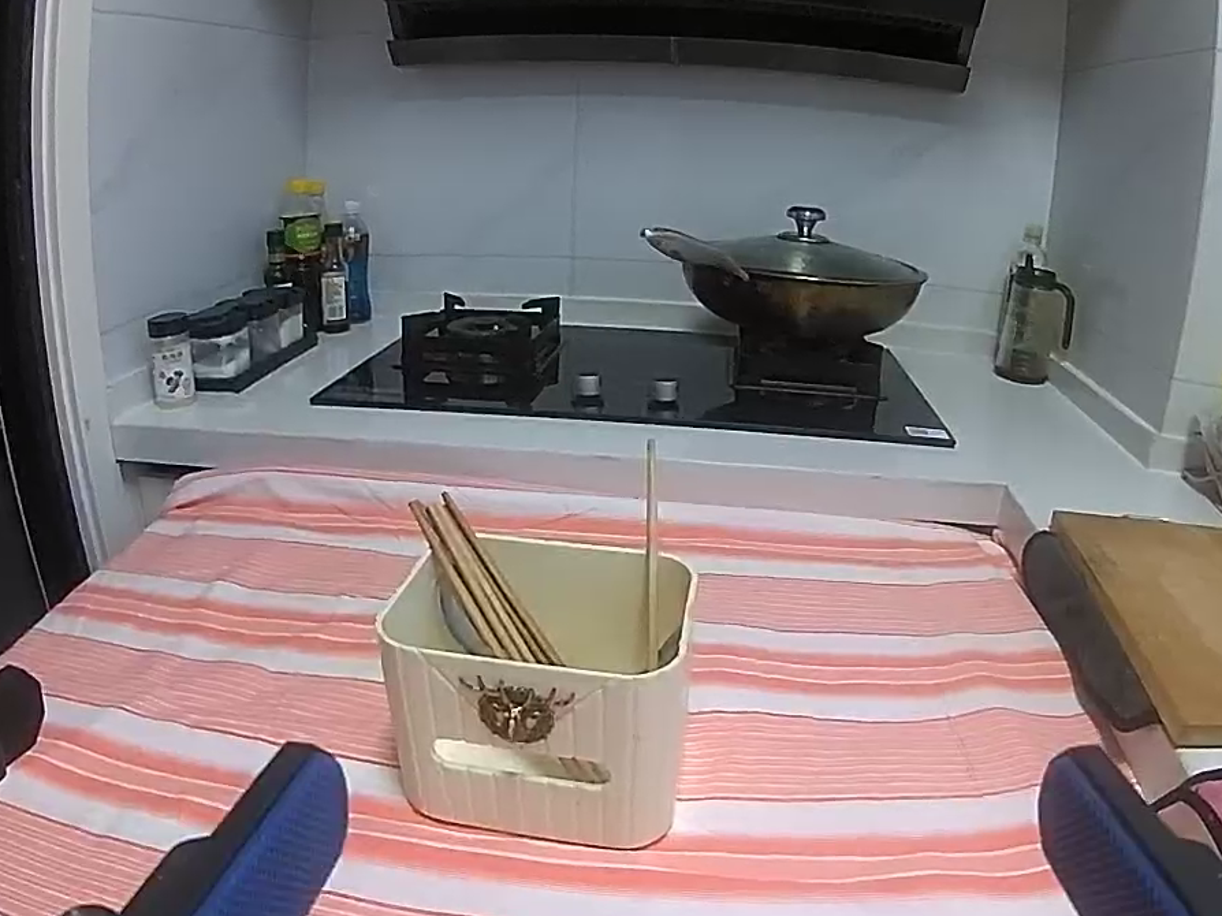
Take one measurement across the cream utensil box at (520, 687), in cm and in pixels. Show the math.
Real span: about 15.7 cm
Edges: (383, 673), (686, 705)
Apparent span = sqrt((686 - 383)^2 + (705 - 673)^2) = 305 px
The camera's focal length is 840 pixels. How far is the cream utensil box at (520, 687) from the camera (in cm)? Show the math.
Depth = focal length * real span / apparent span = 840 * 15.7 / 305 = 43.2 cm
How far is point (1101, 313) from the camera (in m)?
1.064
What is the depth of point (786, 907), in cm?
40.6
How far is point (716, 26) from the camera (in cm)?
107.6
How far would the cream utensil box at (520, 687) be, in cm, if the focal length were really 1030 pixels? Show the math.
Depth = focal length * real span / apparent span = 1030 * 15.7 / 305 = 53.0 cm
